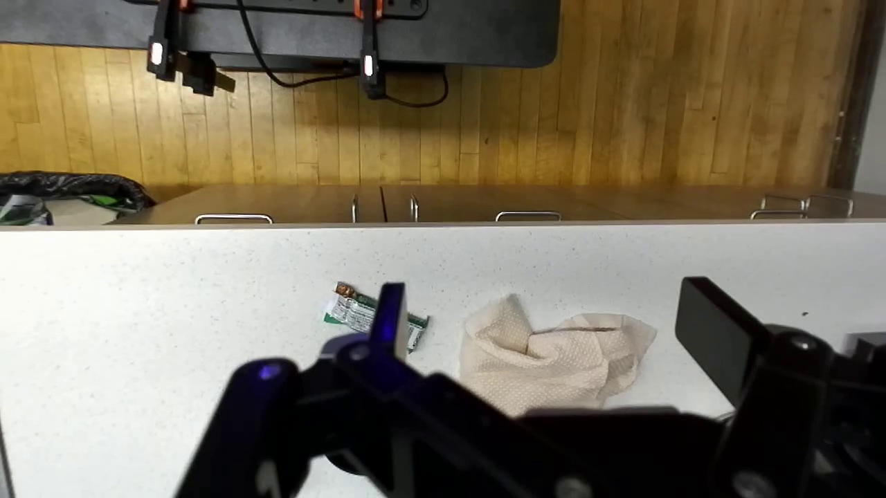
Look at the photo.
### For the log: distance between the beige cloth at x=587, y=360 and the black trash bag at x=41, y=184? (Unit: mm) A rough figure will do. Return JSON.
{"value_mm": 1081}

